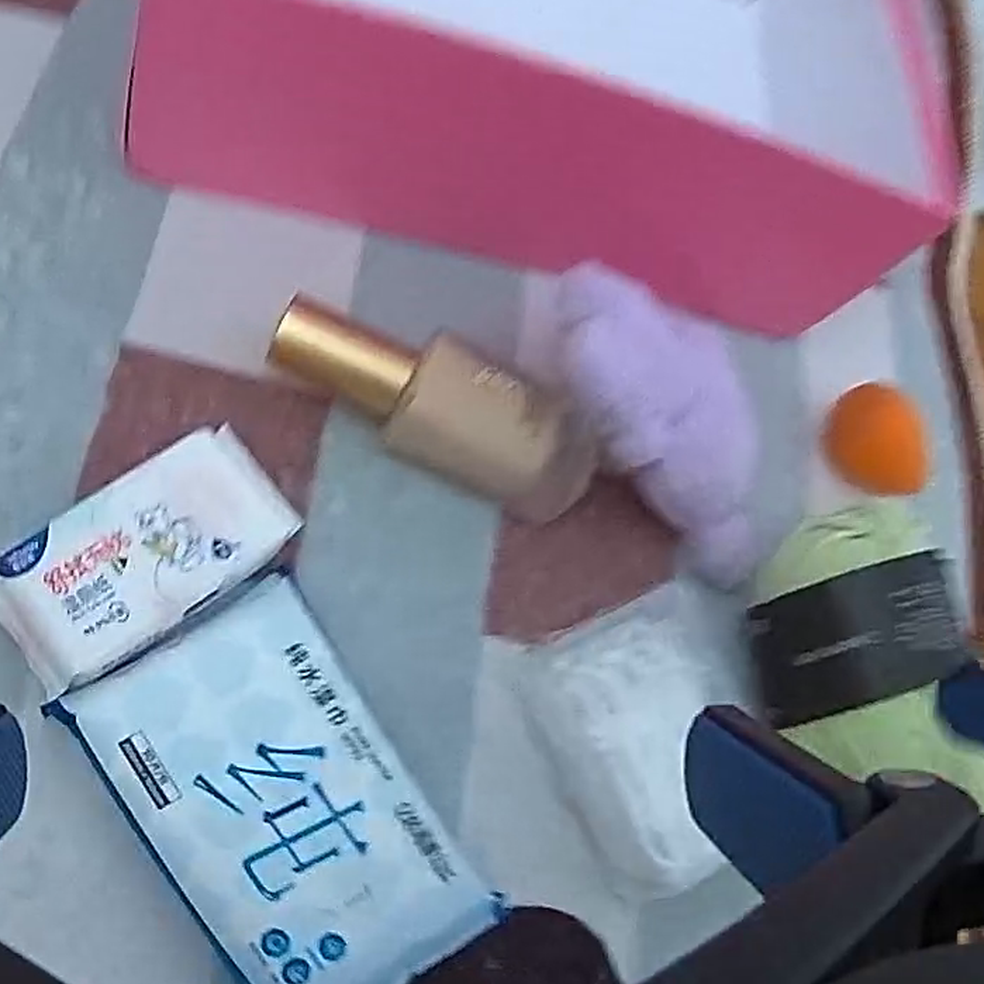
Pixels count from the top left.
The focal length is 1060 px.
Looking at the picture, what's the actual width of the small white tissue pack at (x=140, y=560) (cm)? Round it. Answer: 4
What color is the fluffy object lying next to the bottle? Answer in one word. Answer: Purple
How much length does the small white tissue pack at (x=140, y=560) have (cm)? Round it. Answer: 9
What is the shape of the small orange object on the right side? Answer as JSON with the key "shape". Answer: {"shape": "egg-shaped"}
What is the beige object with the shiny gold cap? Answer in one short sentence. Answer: It is a cosmetic bottle that looks like liquid foundation.
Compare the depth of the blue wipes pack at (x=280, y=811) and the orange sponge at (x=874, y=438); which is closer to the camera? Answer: blue wipes pack
